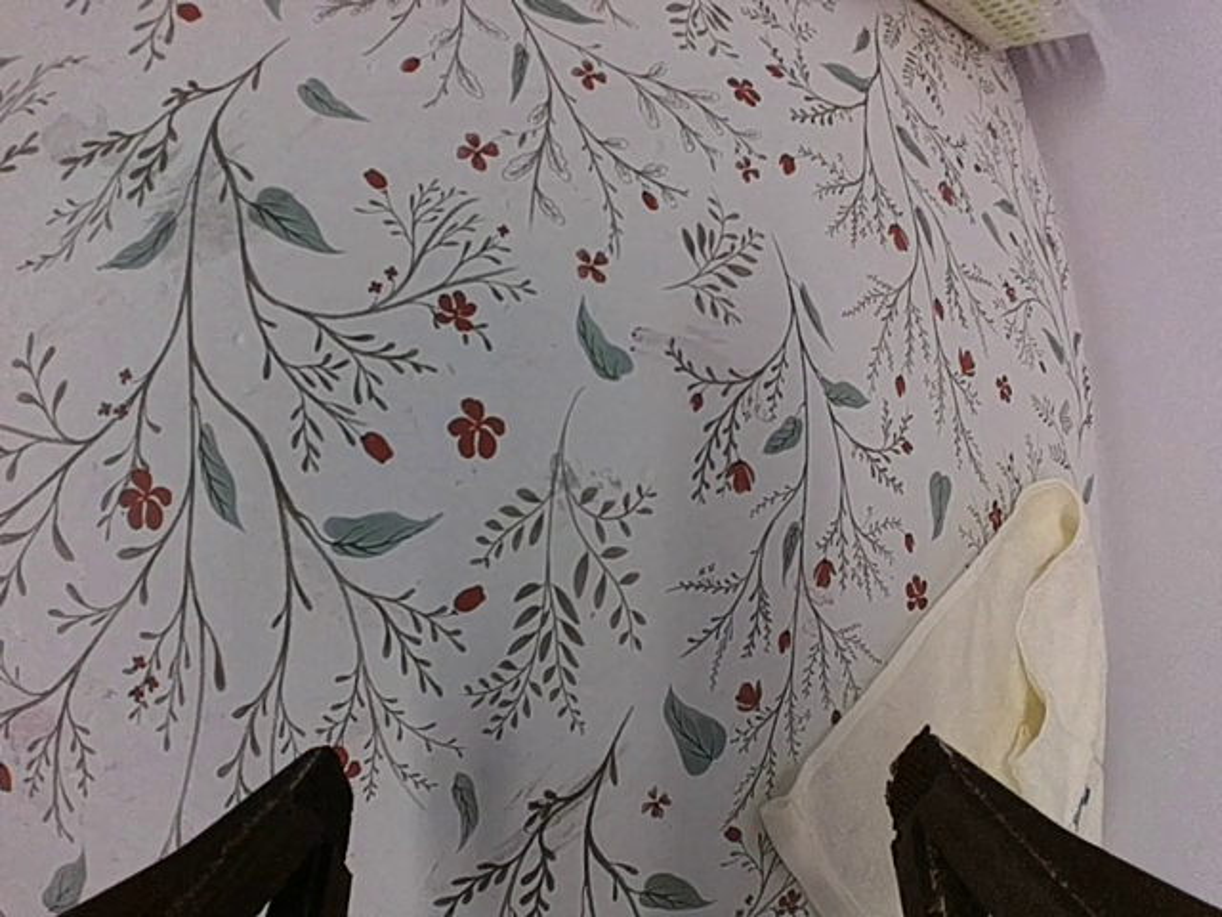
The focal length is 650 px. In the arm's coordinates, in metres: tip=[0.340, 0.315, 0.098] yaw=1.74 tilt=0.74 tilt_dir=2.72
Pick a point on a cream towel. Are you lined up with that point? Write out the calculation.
Cream towel: pixel (1003, 667)
Going straight down, the gripper lands at: (475, 687)
Gap right in the image ≈ 0.267 m
Gap up in the image ≈ -0.031 m, ignoring height (the point only appears above the landing spot because of the viewpoint)
Image right, in the arm's axes = (cos(yaw), sin(yaw)) = (cos(1.74), sin(1.74)) = (-0.168, 0.986)
Image up, in the arm's axes = (-sin(yaw), cos(yaw)) = (-0.986, -0.168)
Move = gap right × image right + gap up × image up = 0.267 × (-0.168, 0.986) + (-0.031) × (-0.986, -0.168) = (-0.014, 0.268) m
New position = tip + move = (0.340, 0.315) + (-0.014, 0.268) = (0.326, 0.583) m
Distance to move = √((-0.014)² + 0.268²) = 0.268 m
Lined up (within 0.02 m)? 0.268 ≥ 0.02, so no
